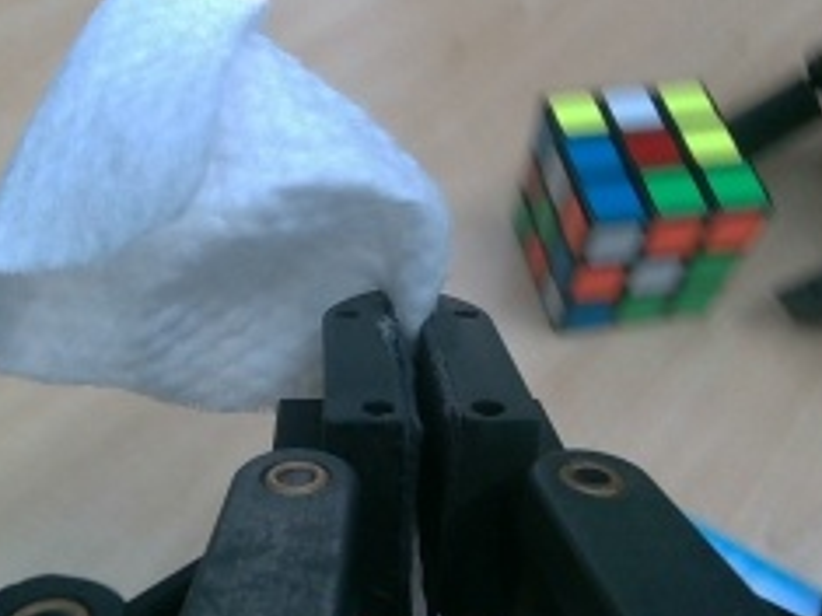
Question: Judging by the photo, is the puzzle cube @ (645, 201) more to the left or more to the right than the wipe @ (211, 201)?
Answer: right

Question: Can you confirm whether the puzzle cube @ (645, 201) is wider than 0.04 m?
Answer: yep

Question: hey, quick one: if someone slid the wipe @ (211, 201) over to the puzzle cube @ (645, 201), would it be getting closer to the camera or farther from it?
Answer: farther

